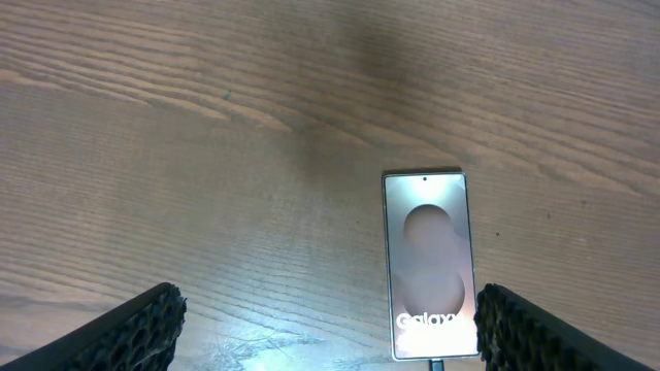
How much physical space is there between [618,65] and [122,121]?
49.4cm

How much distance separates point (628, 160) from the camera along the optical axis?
0.326m

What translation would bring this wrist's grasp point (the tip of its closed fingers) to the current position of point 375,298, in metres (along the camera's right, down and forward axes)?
(0.040, 0.067, 0.205)

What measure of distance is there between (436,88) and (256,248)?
23.1cm

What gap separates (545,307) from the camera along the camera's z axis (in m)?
0.304

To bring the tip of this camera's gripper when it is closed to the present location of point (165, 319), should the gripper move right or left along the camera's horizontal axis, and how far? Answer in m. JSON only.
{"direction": "left", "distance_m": 0.043}

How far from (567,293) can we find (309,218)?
248 millimetres

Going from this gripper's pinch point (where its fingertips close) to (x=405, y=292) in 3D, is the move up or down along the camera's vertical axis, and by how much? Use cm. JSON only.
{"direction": "down", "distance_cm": 6.0}

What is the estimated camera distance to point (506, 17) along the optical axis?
34.1cm

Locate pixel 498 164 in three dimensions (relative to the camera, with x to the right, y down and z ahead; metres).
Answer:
(0.159, -0.020, 0.320)

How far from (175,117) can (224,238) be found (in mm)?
123

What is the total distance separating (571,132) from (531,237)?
0.373 feet

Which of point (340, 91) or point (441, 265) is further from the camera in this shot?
point (340, 91)

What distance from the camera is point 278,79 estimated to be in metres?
0.323

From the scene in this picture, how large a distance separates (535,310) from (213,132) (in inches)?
11.65

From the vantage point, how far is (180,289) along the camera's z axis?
11.62 inches

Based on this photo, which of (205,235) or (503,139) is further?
(503,139)

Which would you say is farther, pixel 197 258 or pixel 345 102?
pixel 345 102

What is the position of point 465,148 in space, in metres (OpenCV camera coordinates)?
(0.128, -0.035, 0.321)

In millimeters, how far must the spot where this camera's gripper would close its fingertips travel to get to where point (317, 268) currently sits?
211

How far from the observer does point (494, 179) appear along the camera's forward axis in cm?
31.8

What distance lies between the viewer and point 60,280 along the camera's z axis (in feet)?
0.959

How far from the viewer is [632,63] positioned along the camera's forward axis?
340 millimetres

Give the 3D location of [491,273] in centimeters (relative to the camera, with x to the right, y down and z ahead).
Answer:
(14.6, 8.1, 30.7)

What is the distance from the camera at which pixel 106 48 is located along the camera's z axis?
0.321 metres
